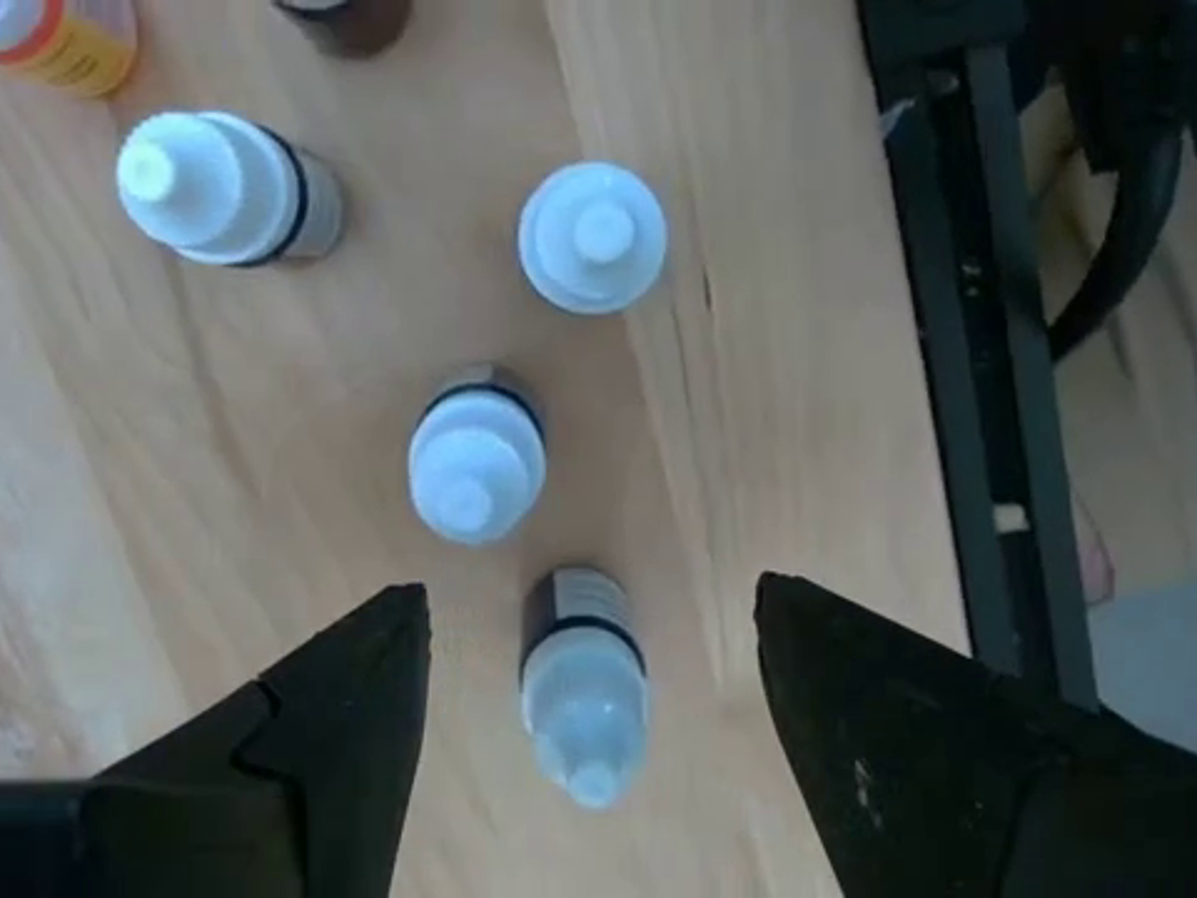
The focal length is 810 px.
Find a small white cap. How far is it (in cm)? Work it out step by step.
Position in the image: (592, 225)
Opposite edges: (593, 163), (593, 313)
Apparent size = 313 − 163 = 150 px
Real size ≈ 1.6 cm
Depth = focal length × real size / apparent size = 810 × 1.6 / 150 = 8.6 cm
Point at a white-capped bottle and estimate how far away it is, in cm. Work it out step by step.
Position in the image: (225, 190)
Opposite edges: (230, 115), (230, 265)
Apparent size = 265 − 115 = 150 px
Real size ≈ 1.7 cm
Depth = focal length × real size / apparent size = 810 × 1.7 / 150 = 9.2 cm
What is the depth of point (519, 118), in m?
0.122
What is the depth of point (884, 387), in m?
0.130
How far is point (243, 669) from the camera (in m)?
0.146
